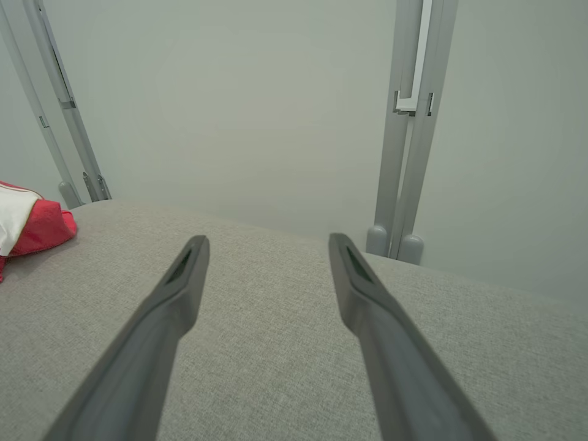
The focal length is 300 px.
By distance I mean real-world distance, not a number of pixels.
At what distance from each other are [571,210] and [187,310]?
0.597 m

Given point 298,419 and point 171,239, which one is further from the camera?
point 171,239

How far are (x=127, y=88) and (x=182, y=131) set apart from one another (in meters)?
0.214

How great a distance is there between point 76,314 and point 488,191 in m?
0.597

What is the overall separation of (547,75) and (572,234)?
0.793ft

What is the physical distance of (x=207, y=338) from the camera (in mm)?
244

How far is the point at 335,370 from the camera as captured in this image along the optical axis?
0.222m

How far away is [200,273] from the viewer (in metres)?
0.093

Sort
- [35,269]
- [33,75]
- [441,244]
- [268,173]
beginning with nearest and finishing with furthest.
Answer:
[35,269], [441,244], [268,173], [33,75]

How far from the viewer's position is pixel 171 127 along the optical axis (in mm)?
779

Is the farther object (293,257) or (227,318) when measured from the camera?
(293,257)

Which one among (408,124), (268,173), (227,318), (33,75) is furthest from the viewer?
(33,75)

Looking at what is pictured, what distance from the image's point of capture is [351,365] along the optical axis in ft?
0.740

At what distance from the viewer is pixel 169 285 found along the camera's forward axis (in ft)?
0.269

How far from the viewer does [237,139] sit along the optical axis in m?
0.703

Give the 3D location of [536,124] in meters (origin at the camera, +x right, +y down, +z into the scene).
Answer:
(0.340, -0.135, 0.453)

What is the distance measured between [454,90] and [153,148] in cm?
75.4

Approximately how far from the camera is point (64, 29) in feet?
2.601

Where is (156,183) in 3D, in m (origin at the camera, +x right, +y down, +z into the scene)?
(-0.439, -0.118, 0.919)

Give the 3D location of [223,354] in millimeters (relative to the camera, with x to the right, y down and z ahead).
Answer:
(-55, 105, 231)

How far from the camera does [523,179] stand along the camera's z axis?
491mm

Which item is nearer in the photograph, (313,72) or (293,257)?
(293,257)

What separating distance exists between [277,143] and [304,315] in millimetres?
469
